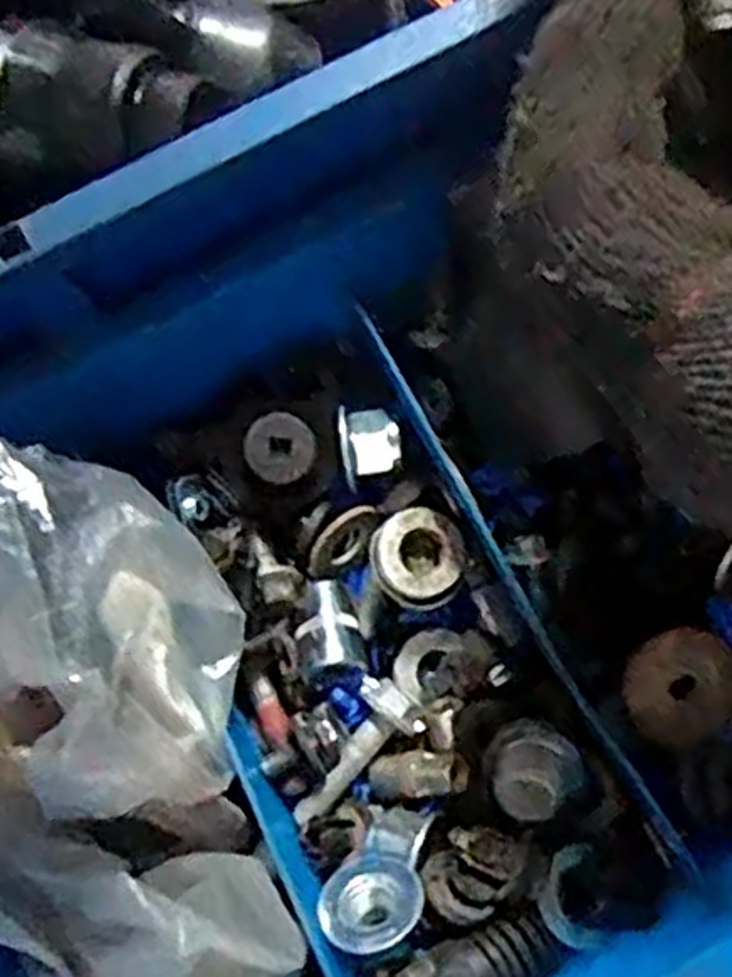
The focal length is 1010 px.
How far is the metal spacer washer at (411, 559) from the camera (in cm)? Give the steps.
Endpoints: (418, 506), (418, 610)
True span ≈ 2.8 cm
Span in pixels = 610 − 506 = 104 px
Distance from the camera = focal length × true span ÷ span in pixels = 1010 × 2.8 ÷ 104 = 27.2 cm
